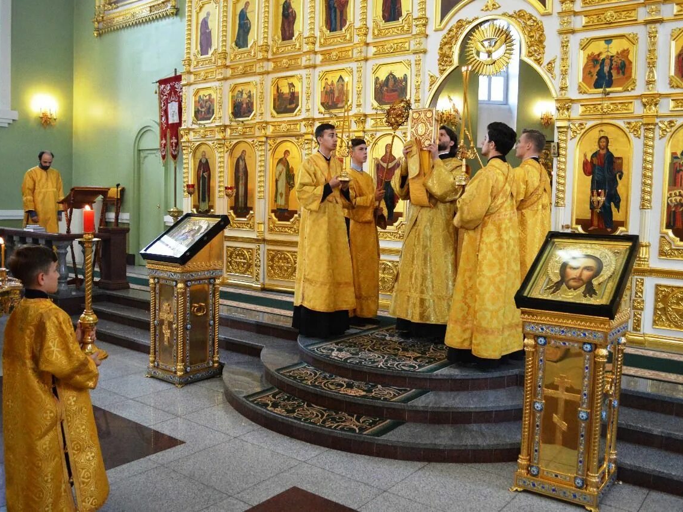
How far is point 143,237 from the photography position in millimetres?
13342

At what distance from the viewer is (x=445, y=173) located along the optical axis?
18.5ft

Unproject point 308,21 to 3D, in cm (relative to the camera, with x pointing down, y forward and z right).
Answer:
(-355, 956, -50)

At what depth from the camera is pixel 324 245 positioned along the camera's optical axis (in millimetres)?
6196

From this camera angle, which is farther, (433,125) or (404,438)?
(433,125)

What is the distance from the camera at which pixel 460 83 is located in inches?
404

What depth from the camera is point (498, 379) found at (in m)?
5.10

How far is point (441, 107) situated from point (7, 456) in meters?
8.65

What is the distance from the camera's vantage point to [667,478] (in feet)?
13.1

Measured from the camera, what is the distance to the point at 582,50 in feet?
23.2

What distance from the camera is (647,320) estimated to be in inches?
264

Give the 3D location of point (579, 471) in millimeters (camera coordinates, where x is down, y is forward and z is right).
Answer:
(1284, 3755, 1421)

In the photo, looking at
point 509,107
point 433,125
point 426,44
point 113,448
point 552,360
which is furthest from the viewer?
point 509,107

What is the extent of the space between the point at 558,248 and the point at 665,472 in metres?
1.57

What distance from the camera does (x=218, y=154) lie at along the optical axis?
10.8 m

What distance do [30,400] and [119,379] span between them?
3.59 metres

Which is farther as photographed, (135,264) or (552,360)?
(135,264)

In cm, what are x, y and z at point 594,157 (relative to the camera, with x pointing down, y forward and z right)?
(-109, 697, 280)

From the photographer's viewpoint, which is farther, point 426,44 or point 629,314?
point 426,44

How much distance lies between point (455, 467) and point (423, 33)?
588cm

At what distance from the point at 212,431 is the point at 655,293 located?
4.78m

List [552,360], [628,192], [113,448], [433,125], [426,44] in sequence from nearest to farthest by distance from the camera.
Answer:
[552,360]
[113,448]
[433,125]
[628,192]
[426,44]

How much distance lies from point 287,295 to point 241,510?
236 inches
